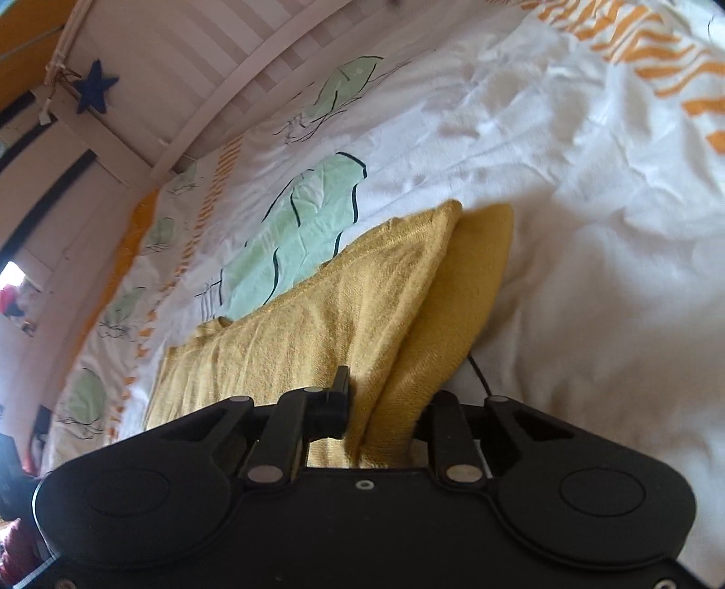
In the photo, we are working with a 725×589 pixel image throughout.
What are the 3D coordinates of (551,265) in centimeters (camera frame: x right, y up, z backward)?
(8.4, 1.5, -13.8)

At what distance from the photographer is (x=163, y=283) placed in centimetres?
68.7

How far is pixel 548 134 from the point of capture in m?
0.182

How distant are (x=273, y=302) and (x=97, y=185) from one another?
1.262 metres

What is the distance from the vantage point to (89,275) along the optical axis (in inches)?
33.71

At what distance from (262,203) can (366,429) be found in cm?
42.7

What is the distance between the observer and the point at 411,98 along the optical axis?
0.350m

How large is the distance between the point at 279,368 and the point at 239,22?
109.4 centimetres

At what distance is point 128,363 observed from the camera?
0.593m

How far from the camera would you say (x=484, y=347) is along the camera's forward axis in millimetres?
141

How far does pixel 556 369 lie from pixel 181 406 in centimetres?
33.5

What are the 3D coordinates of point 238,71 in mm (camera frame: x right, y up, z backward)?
(-414, 726, -852)

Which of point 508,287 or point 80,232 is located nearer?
point 508,287

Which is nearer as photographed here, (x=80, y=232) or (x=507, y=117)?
(x=507, y=117)

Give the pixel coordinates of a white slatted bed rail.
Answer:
[236,68]

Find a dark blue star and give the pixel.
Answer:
(94,91)

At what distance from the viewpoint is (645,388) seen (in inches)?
3.38

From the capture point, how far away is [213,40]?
2.536ft

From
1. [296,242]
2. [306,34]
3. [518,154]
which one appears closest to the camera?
[518,154]

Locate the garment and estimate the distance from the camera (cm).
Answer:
(317, 326), 20.4 cm
